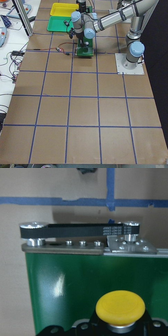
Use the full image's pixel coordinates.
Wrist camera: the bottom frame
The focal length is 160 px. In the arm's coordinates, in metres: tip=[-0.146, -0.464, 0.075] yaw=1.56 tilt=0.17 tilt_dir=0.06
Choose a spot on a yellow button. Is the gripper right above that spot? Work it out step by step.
Yellow button: at (119, 306)
Going straight down, the gripper lands at: (114, 274)
Offset right in the image ≈ -0.001 m
Offset up in the image ≈ 0.026 m (as if seen from straight overhead; perspective puts the point's pixel below the landing spot)
Image right, in the arm's axes = (cos(yaw), sin(yaw)) = (cos(1.56), sin(1.56)) = (0.011, 1.000)
Image up, in the arm's axes = (-sin(yaw), cos(yaw)) = (-1.000, 0.011)
Move = offset right * image right + offset up * image up = -0.001 * (0.011, 1.000) + 0.026 * (-1.000, 0.011) = (-0.026, -0.001) m
Goal = tip + move = (-0.146, -0.464) + (-0.026, -0.001) = (-0.172, -0.465) m
Distance to move = sqrt((-0.026)^2 + (-0.001)^2) = 0.026 m
Lined up (within 0.02 m)? 0.026 >= 0.02, so no
